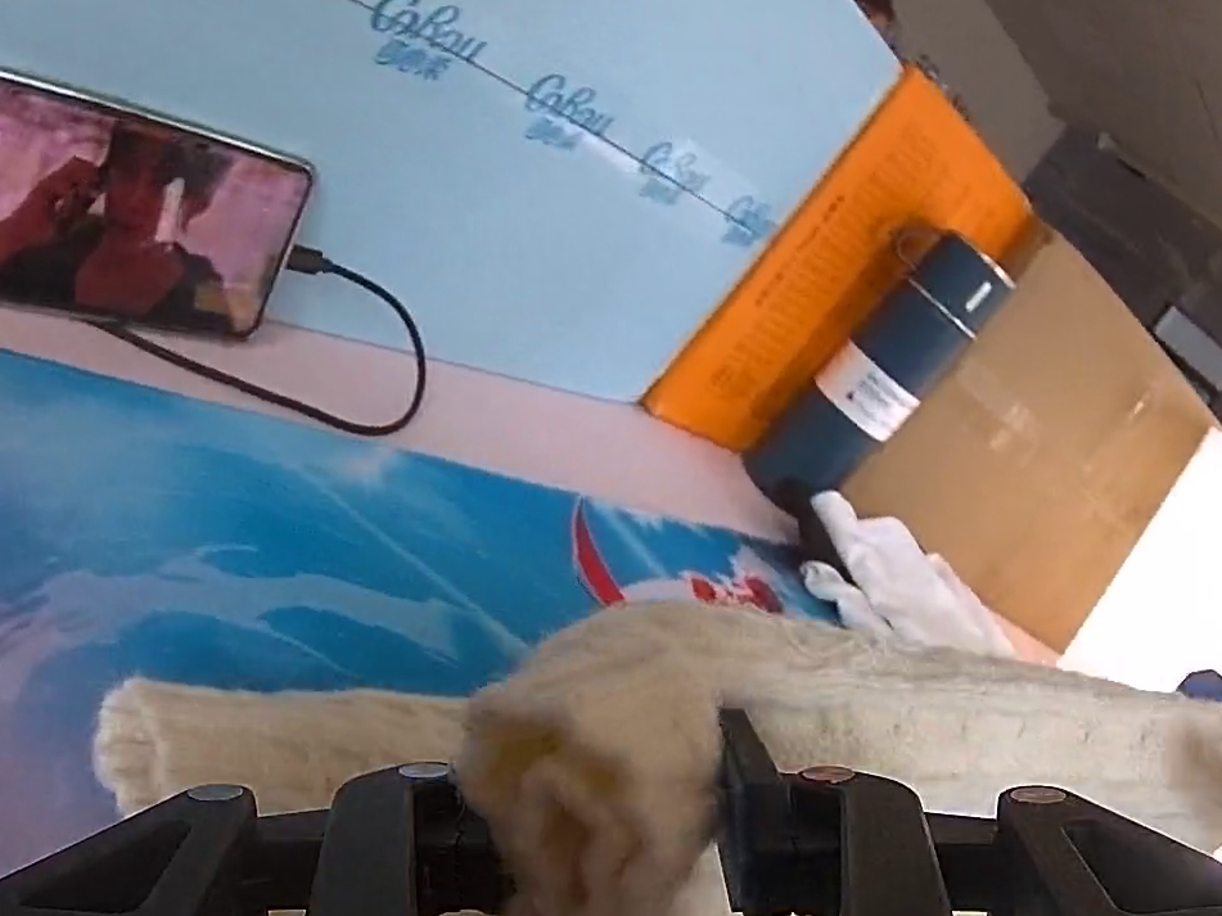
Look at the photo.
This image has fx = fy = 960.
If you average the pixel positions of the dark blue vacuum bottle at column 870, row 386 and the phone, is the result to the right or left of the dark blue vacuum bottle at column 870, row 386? left
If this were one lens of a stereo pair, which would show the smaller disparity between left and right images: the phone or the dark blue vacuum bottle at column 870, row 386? the dark blue vacuum bottle
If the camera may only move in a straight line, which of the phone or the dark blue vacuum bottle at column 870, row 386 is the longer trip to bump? the dark blue vacuum bottle
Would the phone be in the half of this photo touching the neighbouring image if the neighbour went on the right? no
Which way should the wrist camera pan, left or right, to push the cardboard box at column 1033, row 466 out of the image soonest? left
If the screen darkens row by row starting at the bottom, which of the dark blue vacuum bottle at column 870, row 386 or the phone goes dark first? the dark blue vacuum bottle
